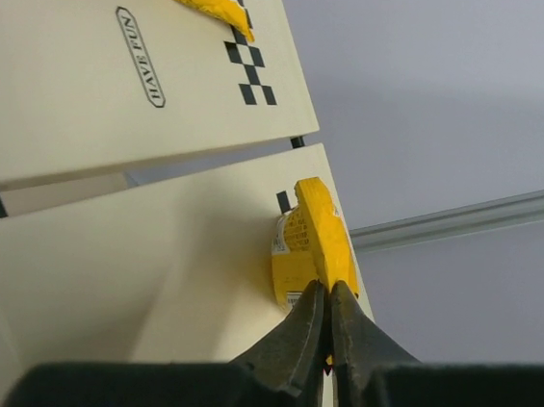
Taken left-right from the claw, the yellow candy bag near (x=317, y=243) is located 0.003 m left.
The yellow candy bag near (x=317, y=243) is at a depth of 0.135 m.
